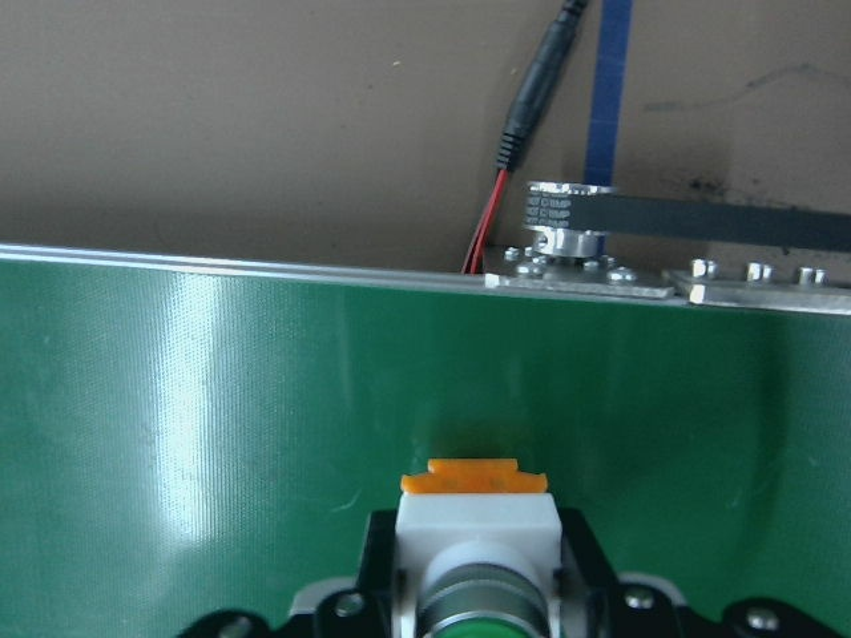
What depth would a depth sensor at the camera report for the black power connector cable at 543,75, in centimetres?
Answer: About 20.5 cm.
